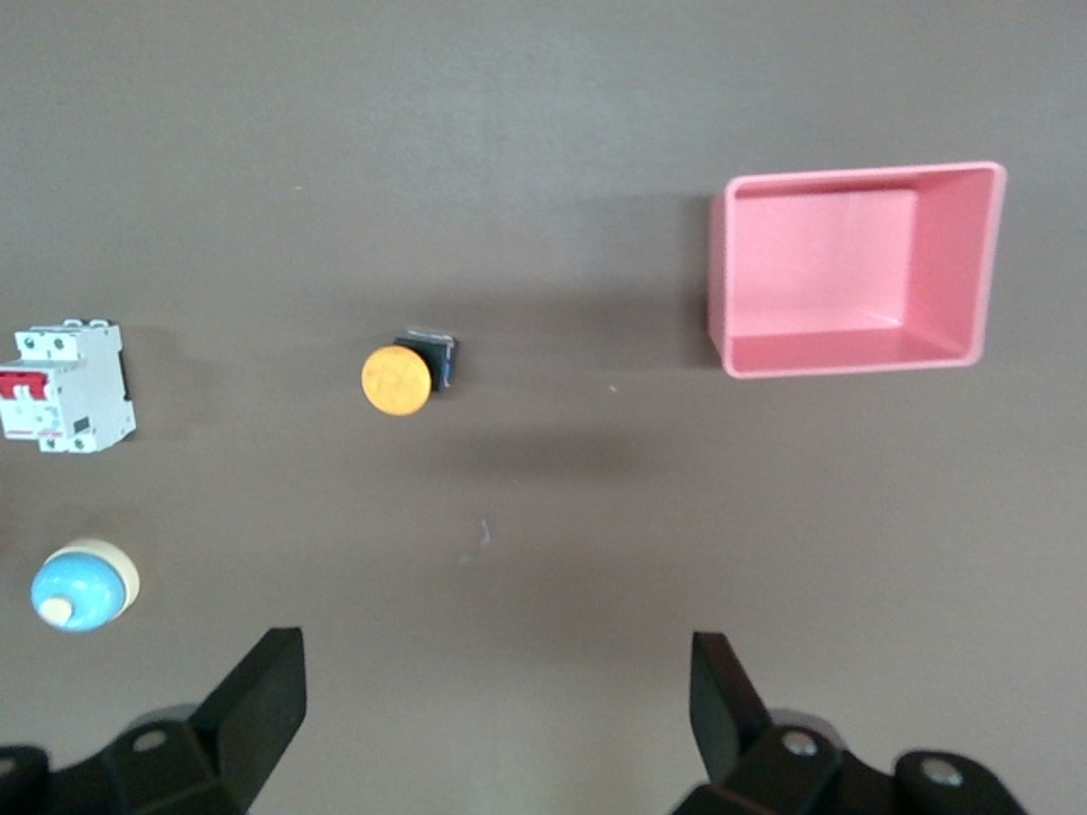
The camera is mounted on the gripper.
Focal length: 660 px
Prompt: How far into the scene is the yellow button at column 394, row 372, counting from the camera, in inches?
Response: around 14.2 in

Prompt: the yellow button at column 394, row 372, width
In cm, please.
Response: around 3.8 cm

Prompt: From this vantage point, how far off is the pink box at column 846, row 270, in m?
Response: around 0.420 m

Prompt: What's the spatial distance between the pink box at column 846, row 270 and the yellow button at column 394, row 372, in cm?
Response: around 29.1 cm

